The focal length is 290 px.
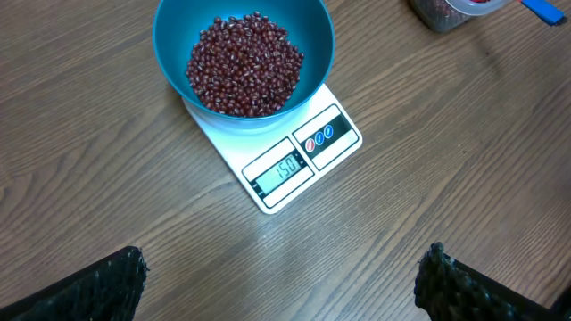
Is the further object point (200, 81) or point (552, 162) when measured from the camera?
point (552, 162)

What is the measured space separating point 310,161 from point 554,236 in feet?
1.135

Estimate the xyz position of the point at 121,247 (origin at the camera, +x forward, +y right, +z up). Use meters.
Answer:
(0.309, -0.178, -0.092)

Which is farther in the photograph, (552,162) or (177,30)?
(552,162)

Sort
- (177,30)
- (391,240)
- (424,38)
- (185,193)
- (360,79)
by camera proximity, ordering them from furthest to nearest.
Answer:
1. (424,38)
2. (360,79)
3. (391,240)
4. (185,193)
5. (177,30)

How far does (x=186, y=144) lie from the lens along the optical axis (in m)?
0.341

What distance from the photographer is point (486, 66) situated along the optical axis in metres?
0.422

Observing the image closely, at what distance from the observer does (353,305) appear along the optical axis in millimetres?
331

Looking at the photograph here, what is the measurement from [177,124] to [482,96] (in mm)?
418

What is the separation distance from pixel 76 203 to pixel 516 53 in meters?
0.625

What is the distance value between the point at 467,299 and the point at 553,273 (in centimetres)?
43.7

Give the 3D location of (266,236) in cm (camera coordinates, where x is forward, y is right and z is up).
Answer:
(33.2, -2.4, -8.6)

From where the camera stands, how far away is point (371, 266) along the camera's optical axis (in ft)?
1.122

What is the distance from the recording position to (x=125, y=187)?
32.2 centimetres

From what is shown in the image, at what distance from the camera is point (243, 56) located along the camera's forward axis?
0.306 metres

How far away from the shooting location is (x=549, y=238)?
1.248 ft

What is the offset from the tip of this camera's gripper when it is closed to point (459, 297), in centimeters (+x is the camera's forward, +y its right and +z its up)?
(-2.0, 4.6, -0.2)

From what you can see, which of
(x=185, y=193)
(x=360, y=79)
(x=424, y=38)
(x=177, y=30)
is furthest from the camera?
(x=424, y=38)

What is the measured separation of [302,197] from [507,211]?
27.7cm

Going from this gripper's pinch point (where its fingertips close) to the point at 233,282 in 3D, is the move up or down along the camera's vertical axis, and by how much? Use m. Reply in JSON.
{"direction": "down", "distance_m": 0.099}

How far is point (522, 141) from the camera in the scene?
0.405 m

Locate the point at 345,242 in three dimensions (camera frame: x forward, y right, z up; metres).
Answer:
(0.343, 0.069, -0.097)

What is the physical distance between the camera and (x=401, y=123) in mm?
384

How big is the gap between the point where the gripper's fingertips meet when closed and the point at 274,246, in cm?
24.5

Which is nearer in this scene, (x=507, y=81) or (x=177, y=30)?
(x=177, y=30)

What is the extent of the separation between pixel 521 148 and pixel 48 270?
599 mm

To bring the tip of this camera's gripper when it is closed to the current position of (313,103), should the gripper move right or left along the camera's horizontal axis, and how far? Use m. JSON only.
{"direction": "right", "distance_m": 0.033}
